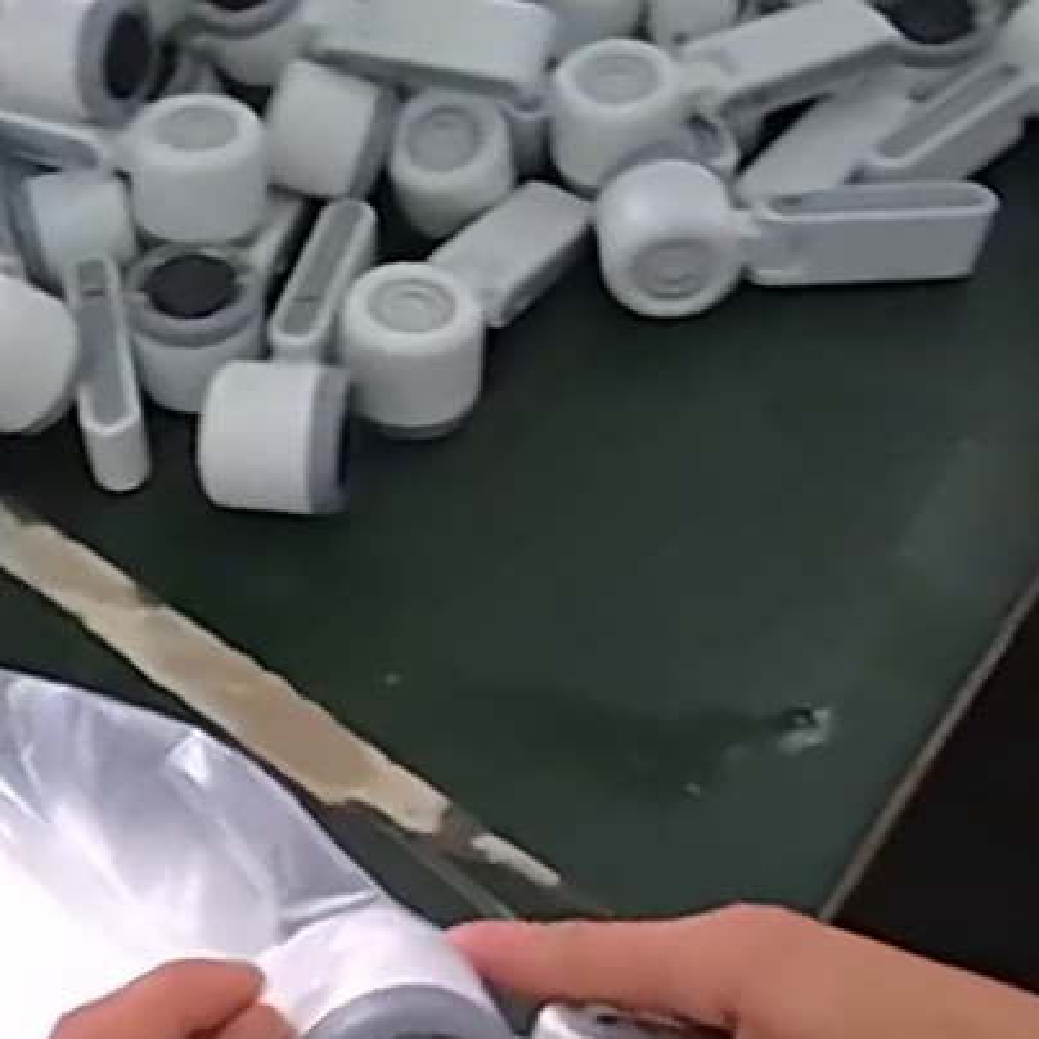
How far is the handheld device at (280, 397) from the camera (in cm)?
64.5
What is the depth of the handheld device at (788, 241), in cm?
68.4
